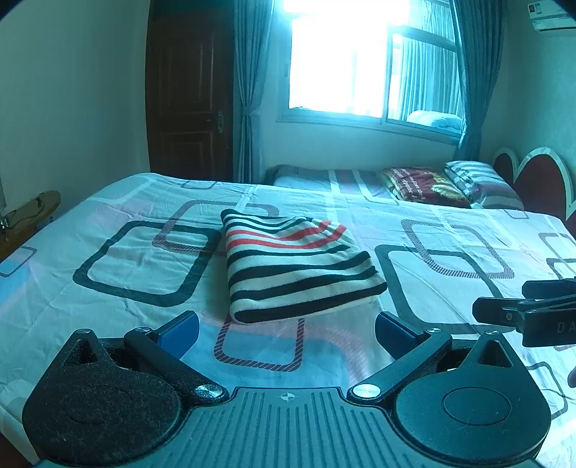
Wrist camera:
Query: What's the distance from my viewpoint to the bed near <108, 259>?
Result: 45cm
Query: i need the depth for pixel <251, 204>
Result: 69cm
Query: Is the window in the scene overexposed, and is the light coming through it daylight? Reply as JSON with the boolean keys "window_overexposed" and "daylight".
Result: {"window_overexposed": true, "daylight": true}
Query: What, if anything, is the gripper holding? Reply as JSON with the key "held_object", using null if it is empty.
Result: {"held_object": null}
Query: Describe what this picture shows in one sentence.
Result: A black gripper is in front of a bed with a light patterned sheet and a striped cloth on it, in a room with a bright curtained window and a dark wooden door.
